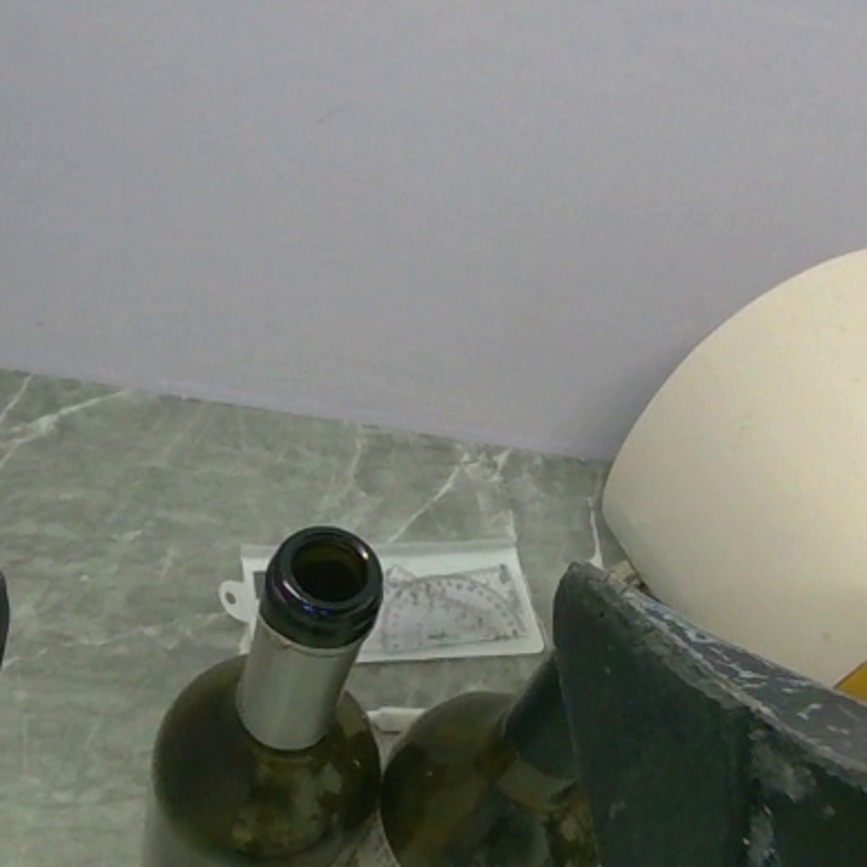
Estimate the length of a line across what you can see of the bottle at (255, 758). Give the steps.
Physical span ≈ 7.0 cm
Endpoints: (155, 749), (377, 769)
Span in pixels = sqrt((377 - 155)^2 + (769 - 749)^2) = 223 px
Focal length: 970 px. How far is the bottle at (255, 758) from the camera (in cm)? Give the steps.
Depth = focal length * physical span / span in pixels = 970 * 7.0 / 223 = 30.4 cm
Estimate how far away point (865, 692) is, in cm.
40.2
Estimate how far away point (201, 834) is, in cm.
29.1
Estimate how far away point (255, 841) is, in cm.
28.8
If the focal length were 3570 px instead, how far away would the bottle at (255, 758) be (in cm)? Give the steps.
Depth = focal length * physical span / span in pixels = 3570 * 7.0 / 223 = 112.1 cm
